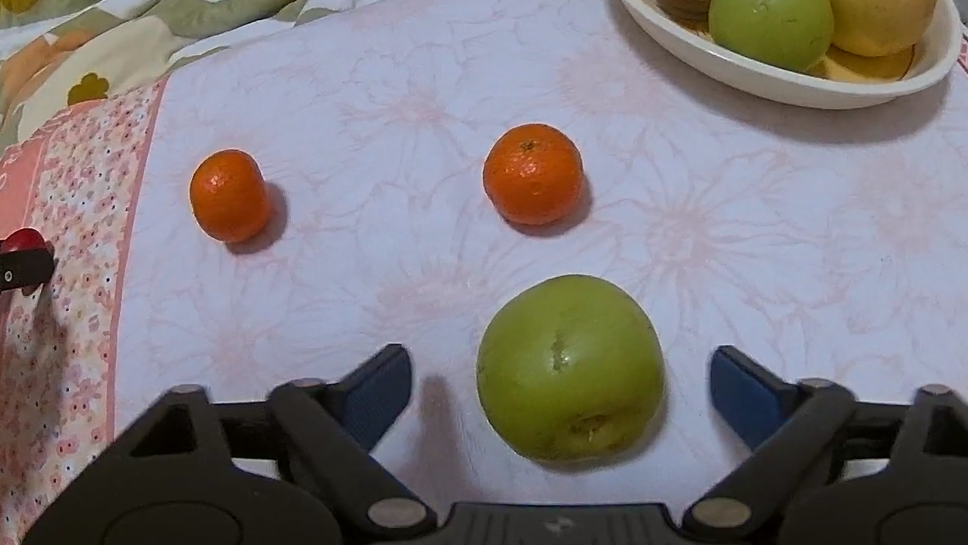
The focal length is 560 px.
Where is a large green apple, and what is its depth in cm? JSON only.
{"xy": [568, 366], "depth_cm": 12.3}
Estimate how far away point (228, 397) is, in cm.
17.5
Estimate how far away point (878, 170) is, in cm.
21.5
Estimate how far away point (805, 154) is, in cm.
22.0
